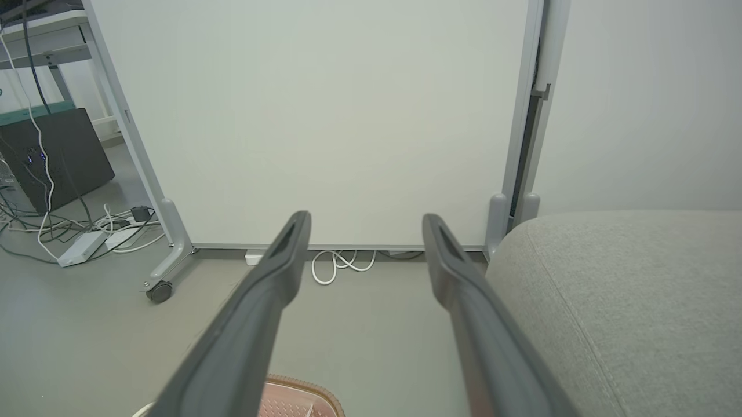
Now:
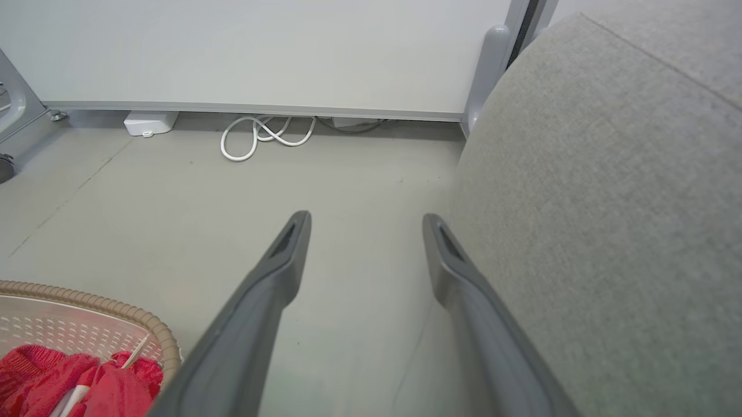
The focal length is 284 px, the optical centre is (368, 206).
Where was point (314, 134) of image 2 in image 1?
[376, 261]
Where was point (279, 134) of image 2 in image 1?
[351, 262]
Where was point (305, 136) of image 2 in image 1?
[369, 264]
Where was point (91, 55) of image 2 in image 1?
[237, 217]
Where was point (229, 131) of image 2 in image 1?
[316, 260]
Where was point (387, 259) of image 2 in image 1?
[439, 360]
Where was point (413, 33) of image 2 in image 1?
[442, 201]
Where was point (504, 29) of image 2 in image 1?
[502, 196]
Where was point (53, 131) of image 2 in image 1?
[191, 262]
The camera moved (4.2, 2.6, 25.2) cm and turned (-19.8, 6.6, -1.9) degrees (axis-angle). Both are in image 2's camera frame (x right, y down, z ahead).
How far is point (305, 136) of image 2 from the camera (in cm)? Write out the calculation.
Same point in image 1: (369, 264)
Lens distortion: small
Corrected for the turn = (369, 264) rotated by (19.8, -6.6, 1.9) degrees = (336, 164)
Shift in x = 336 − 305 = 31 px
Pixels from centre = 336 − 368 = -32 px
Depth = (focal length × move right − pixels from centre × move ahead) / shift = (284 × 4.2 − (-32) × 25.2) / 31 = (1192.8 − (-806.4)) / 31 = 1999.2 / 31 = 64.5 cm
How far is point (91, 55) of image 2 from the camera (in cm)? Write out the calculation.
Same point in image 1: (237, 217)
Lens distortion: too large to triangulate
Estimated depth ≈ 51.2 cm
